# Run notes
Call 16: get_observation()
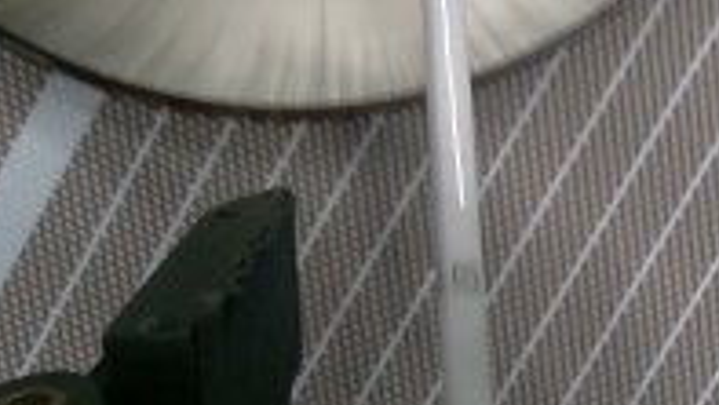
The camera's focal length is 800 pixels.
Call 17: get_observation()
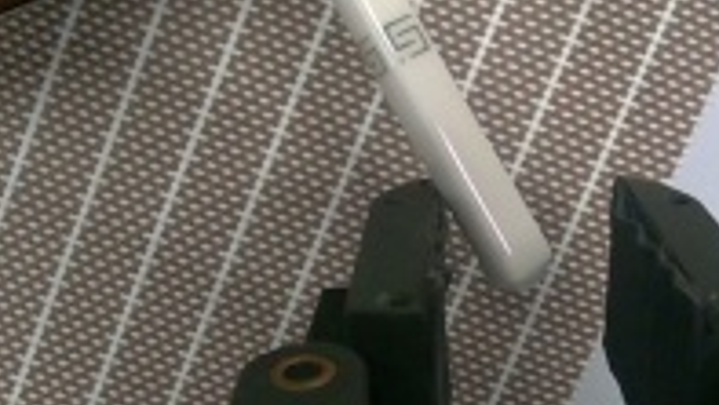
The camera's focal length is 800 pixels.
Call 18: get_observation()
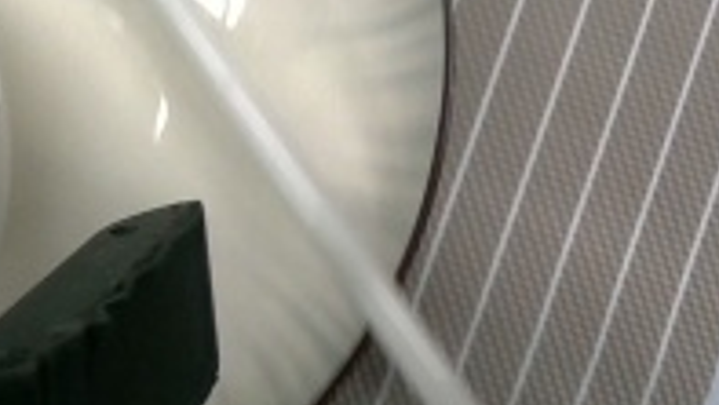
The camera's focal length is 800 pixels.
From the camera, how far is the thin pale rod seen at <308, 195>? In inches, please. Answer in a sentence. Measured from the camera, the thin pale rod seen at <308, 195> is 6 inches away.
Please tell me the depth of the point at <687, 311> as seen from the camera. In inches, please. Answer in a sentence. The distance from the camera to the point at <687, 311> is 6 inches.
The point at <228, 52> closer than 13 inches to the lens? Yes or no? yes
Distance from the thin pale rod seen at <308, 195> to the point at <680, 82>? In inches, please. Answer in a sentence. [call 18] The thin pale rod seen at <308, 195> lies at a distance from the point at <680, 82> of about 3 inches.
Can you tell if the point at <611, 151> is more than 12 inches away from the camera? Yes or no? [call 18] no
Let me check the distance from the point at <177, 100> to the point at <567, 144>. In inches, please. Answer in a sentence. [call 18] distance from the point at <177, 100> to the point at <567, 144> is roughly 3 inches
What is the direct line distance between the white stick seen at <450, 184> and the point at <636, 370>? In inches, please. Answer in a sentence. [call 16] The actual distance between the white stick seen at <450, 184> and the point at <636, 370> is close to 3 inches.
